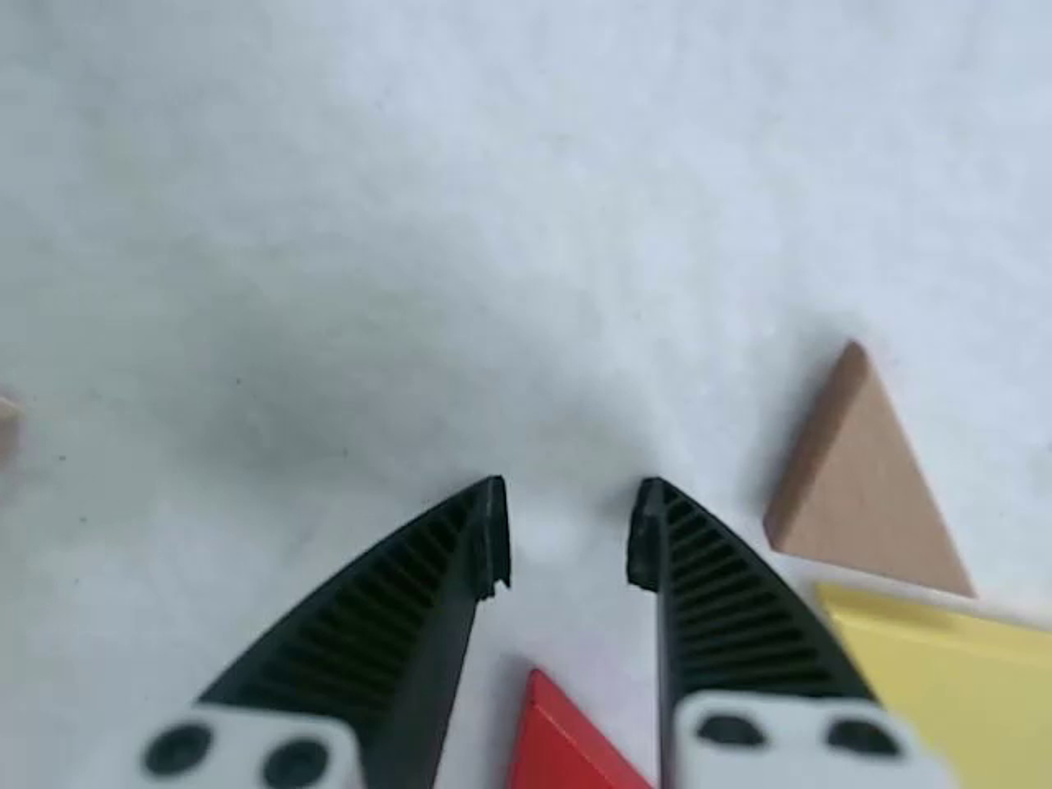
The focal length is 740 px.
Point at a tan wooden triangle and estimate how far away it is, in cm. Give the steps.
Position in the image: (863, 477)
Edge pixels: (766, 533), (918, 466)
Size in the image = sqrt((918 - 766)^2 + (533 - 466)^2) = 166 px
Actual size ≈ 2.4 cm
Depth = focal length * actual size / size in the image = 740 * 2.4 / 166 = 10.7 cm
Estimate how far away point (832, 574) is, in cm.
12.4
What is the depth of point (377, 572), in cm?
9.9
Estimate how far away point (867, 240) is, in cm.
10.0
